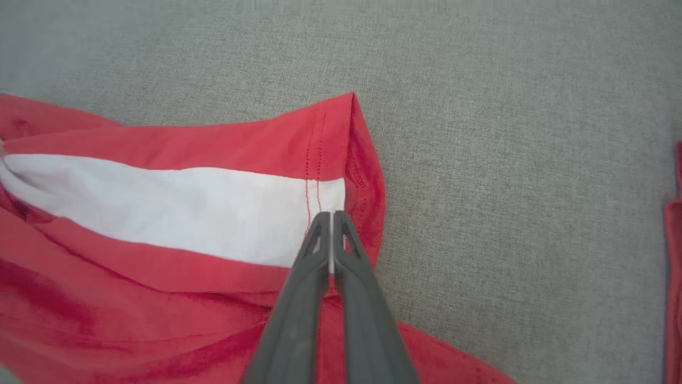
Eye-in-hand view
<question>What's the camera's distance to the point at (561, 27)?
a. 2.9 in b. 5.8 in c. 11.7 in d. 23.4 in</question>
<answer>b.</answer>
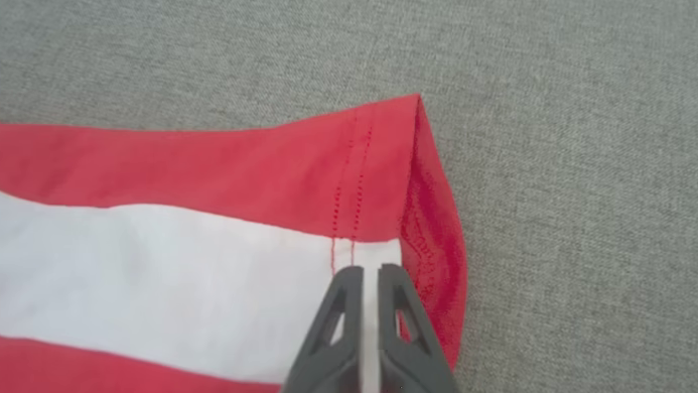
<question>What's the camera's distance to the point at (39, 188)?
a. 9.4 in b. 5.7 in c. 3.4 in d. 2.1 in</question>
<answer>b.</answer>
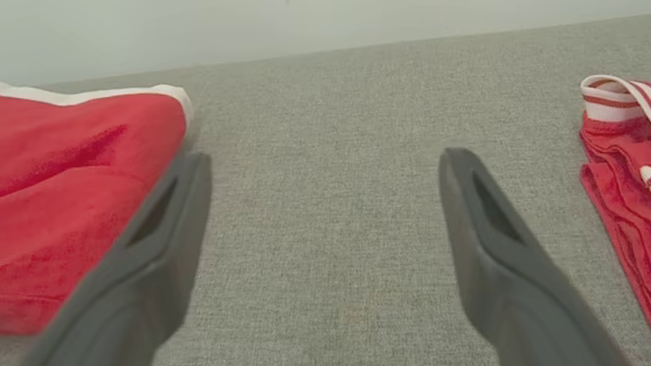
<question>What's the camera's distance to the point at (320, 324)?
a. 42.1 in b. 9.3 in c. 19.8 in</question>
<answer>b.</answer>
